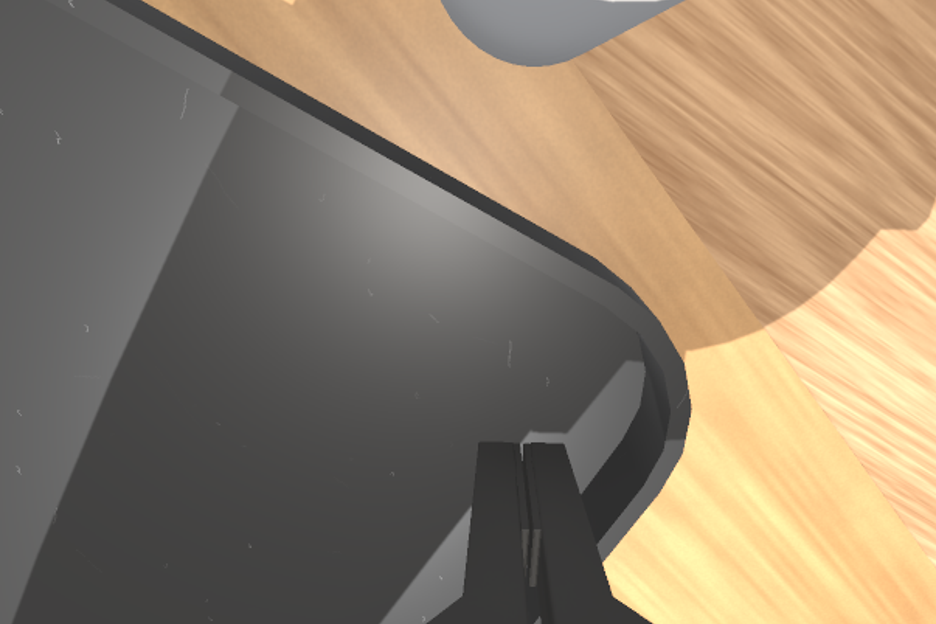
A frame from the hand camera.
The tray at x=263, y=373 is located 6 centimeters from the end effector's fingertips.
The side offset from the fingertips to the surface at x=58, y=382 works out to 11 centimeters left.
